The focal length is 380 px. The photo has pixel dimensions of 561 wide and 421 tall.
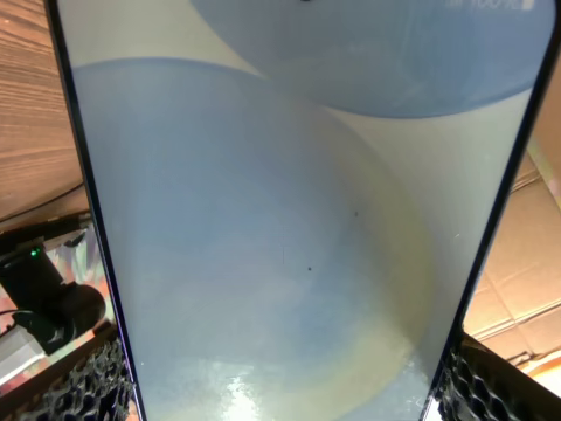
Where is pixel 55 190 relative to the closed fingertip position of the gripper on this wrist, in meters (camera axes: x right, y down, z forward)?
(-0.265, -0.058, 0.354)

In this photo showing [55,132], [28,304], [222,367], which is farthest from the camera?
[28,304]

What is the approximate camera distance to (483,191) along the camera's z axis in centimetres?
6.6

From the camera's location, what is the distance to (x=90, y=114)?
0.208 feet

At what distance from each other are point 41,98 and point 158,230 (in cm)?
25.1

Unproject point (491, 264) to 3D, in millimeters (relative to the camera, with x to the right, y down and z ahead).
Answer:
(516, 133, 908)

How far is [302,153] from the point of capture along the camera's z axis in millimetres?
65

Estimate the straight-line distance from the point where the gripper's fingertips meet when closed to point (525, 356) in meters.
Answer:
1.09

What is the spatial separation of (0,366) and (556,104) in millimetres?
948

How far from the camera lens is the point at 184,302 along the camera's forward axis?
79mm

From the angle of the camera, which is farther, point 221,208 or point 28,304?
point 28,304

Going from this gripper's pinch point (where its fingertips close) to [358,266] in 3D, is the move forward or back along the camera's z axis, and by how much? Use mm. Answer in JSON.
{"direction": "back", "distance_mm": 22}

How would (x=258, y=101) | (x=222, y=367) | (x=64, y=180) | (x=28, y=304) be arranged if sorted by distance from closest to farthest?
1. (x=258, y=101)
2. (x=222, y=367)
3. (x=64, y=180)
4. (x=28, y=304)

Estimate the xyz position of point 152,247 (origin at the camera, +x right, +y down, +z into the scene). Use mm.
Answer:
(-24, 7, 73)

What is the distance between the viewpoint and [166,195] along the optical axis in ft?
0.23

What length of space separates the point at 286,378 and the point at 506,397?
0.04 meters

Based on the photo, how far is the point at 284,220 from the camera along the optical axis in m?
0.07

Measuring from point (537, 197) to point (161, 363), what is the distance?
992mm

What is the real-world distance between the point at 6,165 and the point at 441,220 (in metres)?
0.37

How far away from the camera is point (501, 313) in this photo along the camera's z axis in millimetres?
925

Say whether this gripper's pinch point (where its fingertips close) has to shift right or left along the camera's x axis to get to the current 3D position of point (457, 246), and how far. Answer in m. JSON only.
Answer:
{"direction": "right", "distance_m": 0.032}

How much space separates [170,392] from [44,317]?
1.571 feet

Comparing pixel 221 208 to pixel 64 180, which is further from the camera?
pixel 64 180

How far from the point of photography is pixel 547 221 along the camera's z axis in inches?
33.93

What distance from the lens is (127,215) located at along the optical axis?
0.07 meters

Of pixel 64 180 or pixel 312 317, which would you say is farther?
pixel 64 180

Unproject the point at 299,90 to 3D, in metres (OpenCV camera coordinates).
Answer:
(0.003, -0.019, 0.061)
